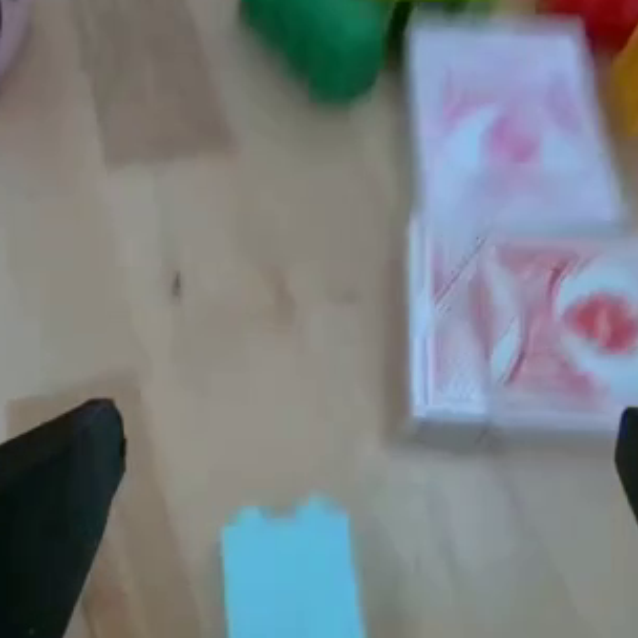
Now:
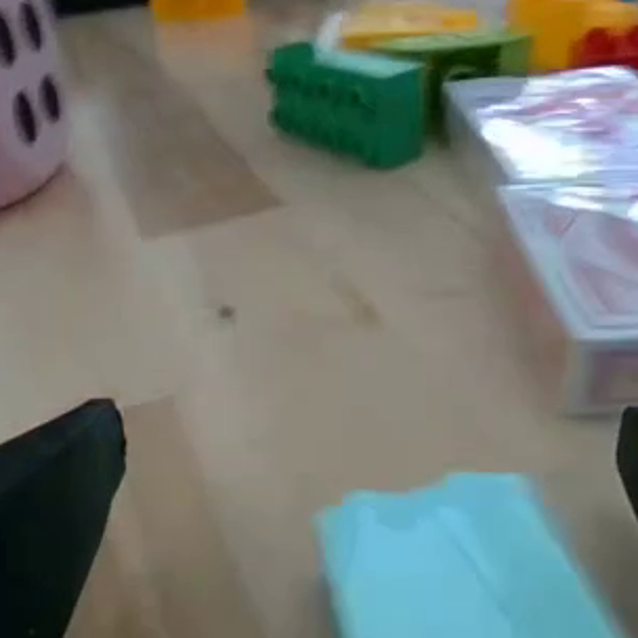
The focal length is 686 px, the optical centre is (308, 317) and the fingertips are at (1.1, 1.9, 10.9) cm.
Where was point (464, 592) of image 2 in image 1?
[299, 610]
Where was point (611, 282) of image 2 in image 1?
[456, 353]
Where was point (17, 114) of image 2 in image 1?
out of view
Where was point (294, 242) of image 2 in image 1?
[240, 199]
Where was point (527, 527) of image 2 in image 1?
[340, 566]
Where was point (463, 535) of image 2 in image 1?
[308, 565]
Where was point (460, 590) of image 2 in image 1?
[298, 604]
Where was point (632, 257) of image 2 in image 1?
[480, 327]
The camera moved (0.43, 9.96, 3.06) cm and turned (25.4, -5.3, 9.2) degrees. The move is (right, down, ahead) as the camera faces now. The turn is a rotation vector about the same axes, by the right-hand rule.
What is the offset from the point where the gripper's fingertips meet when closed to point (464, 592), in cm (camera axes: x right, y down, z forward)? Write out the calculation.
In image 1: (299, 610)
Lens distortion: small
Without the rotation = (299, 610) rotated by (-25.4, 5.3, -9.2) degrees = (470, 1087)
Disparity in y = 1087 − 592 = 495 px
Pixels from centre = 1087 − 317 = 770 px
Depth = (focal length × move down − pixels from centre × move ahead) / disparity = (686 × 9.96 − 770 × 3.06) / 495 = (6832.56 − 2356.2) / 495 = 4476.36 / 495 = 9.0 cm
Right of the camera = (x − centre x) × depth / focal length = (464 − 308) × 9.0 / 686 = 2.0 cm
Down from the camera = (y − centre y) × depth / focal length = (592 − 317) × 9.0 / 686 = 3.6 cm
From the fingertips = (right, down, depth) − fingertips = (2.0, 3.6, 9.0) − (1.1, 1.9, 10.9) = (0.9, 1.7, -1.9) cm
Between the fingers? maybe
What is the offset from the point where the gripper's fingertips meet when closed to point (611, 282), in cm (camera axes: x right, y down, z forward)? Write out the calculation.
In image 1: (456, 353)
Lens distortion: small
Without the rotation = (456, 353) rotated by (-25.4, 5.3, -9.2) degrees = (580, 657)
Disparity in y = 657 − 282 = 375 px
Pixels from centre = 657 − 317 = 340 px
Depth = (focal length × move down − pixels from centre × move ahead) / disparity = (686 × 9.96 − 340 × 3.06) / 375 = (6832.56 − 1040.4) / 375 = 5792.16 / 375 = 15.4 cm
Right of the camera = (x − centre x) × depth / focal length = (611 − 308) × 15.4 / 686 = 6.8 cm
Down from the camera = (y − centre y) × depth / focal length = (282 − 317) × 15.4 / 686 = -0.8 cm
From the fingertips = (right, down, depth) − fingertips = (6.8, -0.8, 15.4) − (1.1, 1.9, 10.9) = (5.7, -2.7, 4.5) cm
Between the fingers? no
